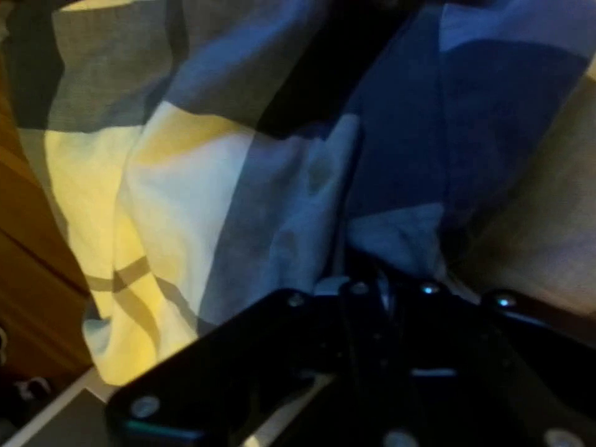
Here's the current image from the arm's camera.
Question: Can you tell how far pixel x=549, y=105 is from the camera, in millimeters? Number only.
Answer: 133

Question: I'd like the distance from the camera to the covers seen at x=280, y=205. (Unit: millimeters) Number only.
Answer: 145

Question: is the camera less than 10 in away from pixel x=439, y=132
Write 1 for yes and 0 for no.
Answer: 1

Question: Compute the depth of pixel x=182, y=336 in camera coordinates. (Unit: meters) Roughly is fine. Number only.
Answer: 0.16

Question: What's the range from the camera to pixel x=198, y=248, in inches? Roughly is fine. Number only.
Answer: 6

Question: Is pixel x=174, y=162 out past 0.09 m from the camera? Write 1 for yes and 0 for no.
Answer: 1

